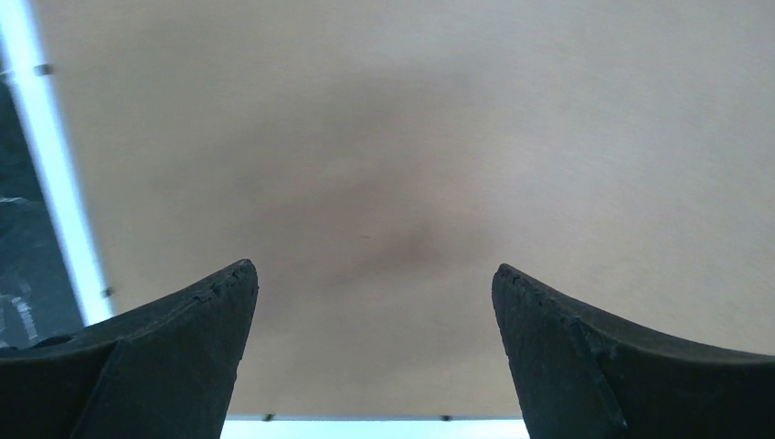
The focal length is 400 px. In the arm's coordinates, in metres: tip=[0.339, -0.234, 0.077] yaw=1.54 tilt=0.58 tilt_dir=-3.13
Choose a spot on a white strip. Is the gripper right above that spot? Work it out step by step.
White strip: at (23, 54)
Where the gripper would land: (378, 224)
Offset right in the image ≈ -0.169 m
Offset up in the image ≈ 0.082 m
Image right, in the arm's axes = (cos(yaw), sin(yaw)) = (cos(1.54), sin(1.54)) = (0.031, 1.000)
Image up, in the arm's axes = (-sin(yaw), cos(yaw)) = (-1.000, 0.031)
Move = offset right × image right + offset up × image up = -0.169 × (0.031, 1.000) + 0.082 × (-1.000, 0.031) = (-0.087, -0.166) m
Target = tip + move = (0.339, -0.234) + (-0.087, -0.166) = (0.252, -0.400) m
Distance to move = √((-0.087)² + (-0.166)²) = 0.187 m
Lined up (within 0.02 m)? 0.187 ≥ 0.02, so no
